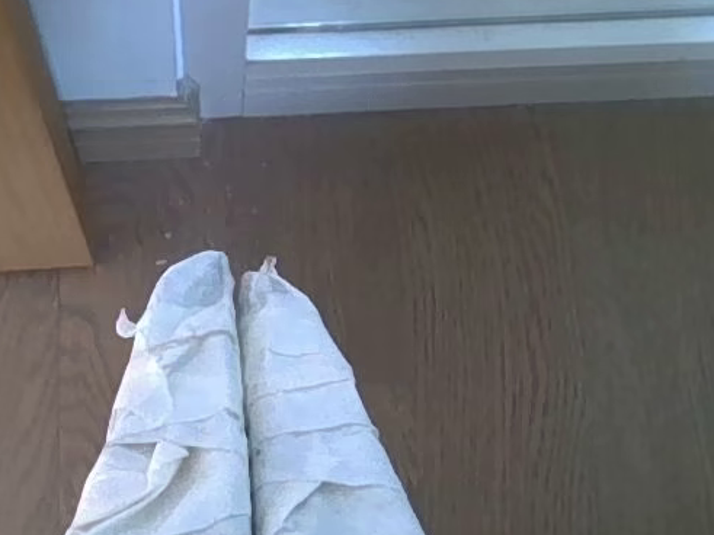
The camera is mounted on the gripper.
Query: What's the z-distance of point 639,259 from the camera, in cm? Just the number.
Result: 82.4
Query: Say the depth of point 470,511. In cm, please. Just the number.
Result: 73.8
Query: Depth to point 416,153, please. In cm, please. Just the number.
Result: 81.9
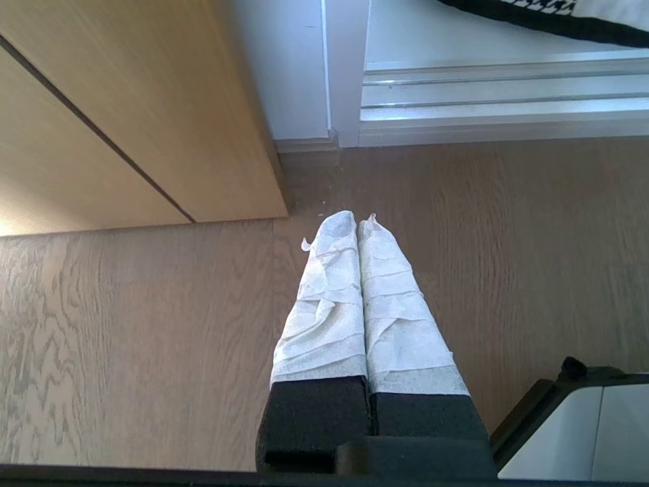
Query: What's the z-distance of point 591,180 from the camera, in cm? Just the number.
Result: 77.5
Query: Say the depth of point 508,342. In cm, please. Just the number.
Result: 71.1
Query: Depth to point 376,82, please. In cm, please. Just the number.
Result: 74.1
